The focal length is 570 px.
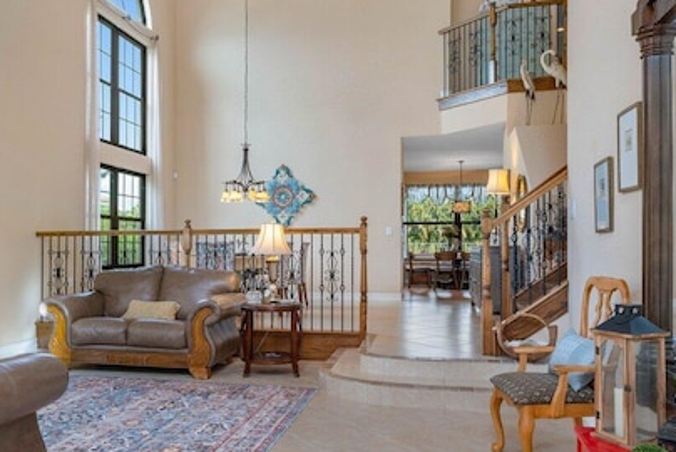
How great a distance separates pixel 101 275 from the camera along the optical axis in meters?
5.82

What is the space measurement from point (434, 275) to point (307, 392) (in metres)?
7.27

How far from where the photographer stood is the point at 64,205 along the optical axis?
673 cm

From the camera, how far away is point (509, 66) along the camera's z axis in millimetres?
8071

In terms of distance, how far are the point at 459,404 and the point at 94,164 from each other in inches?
215

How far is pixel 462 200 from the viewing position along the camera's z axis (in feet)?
46.4

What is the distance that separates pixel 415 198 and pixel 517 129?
7.89 m

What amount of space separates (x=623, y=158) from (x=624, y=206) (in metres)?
0.27

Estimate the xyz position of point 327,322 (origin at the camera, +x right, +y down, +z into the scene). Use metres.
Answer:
(-0.14, 1.15, 6.70)

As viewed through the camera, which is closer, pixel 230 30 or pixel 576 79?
pixel 576 79

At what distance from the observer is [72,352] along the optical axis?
5.22 meters

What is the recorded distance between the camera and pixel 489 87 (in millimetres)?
7829

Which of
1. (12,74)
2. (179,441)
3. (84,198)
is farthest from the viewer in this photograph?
(84,198)

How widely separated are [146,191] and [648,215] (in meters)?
7.66

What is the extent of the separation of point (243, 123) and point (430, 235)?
6250 millimetres

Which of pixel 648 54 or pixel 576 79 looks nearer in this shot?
pixel 648 54

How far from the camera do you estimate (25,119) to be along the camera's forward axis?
6102 mm

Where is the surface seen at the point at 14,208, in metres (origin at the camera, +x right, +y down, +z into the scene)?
(-3.50, -0.19, 5.87)

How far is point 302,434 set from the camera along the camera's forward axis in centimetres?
353

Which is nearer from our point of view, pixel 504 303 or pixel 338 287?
pixel 504 303

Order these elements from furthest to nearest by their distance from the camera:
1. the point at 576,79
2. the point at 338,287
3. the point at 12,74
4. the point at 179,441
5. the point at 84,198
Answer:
the point at 338,287 > the point at 84,198 > the point at 12,74 > the point at 576,79 > the point at 179,441

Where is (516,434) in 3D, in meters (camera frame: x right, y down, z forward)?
(1.11, 1.32, 3.63)

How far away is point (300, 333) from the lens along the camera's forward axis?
218 inches
